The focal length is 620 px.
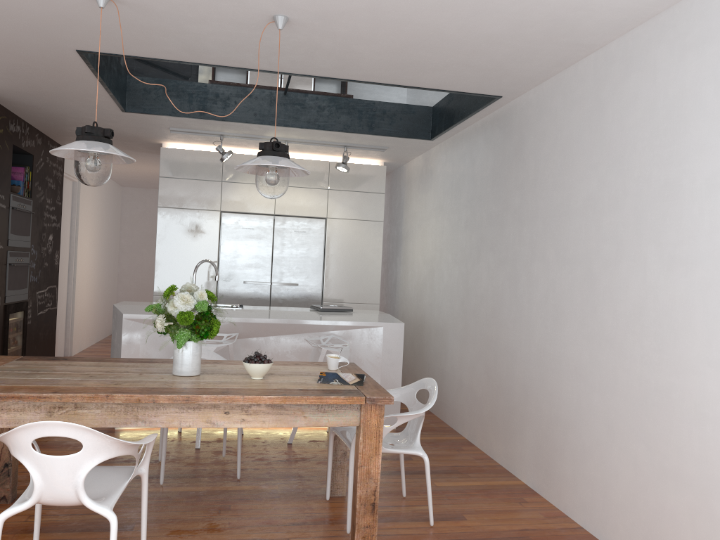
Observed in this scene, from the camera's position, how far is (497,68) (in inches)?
145

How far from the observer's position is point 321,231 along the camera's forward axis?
22.2ft

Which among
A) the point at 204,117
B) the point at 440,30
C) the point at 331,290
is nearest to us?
the point at 440,30

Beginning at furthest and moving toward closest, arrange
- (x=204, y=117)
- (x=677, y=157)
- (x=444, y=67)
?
(x=204, y=117)
(x=444, y=67)
(x=677, y=157)

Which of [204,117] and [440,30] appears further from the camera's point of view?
[204,117]

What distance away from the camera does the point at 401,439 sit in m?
3.35

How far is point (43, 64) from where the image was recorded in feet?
13.2

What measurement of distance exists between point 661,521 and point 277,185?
2.27 meters

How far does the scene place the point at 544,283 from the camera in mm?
3760

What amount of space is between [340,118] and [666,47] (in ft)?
10.5

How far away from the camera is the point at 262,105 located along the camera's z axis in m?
5.42

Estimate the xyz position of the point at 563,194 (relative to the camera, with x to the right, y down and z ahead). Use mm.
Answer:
(1172, -435, 3591)

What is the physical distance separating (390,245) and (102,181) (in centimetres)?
496

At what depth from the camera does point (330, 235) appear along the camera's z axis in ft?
22.2

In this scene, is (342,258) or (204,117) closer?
(204,117)

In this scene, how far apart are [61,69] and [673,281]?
388 centimetres

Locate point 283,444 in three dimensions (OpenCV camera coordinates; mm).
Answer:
(-552, 1252, 4467)

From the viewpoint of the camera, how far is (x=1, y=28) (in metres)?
3.43

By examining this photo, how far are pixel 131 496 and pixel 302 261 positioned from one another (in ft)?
12.0

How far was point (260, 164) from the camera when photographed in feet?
9.51

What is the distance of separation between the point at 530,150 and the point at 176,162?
3.87 meters

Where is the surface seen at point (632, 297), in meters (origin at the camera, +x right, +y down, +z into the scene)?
(1.28, 0.13, 2.92)
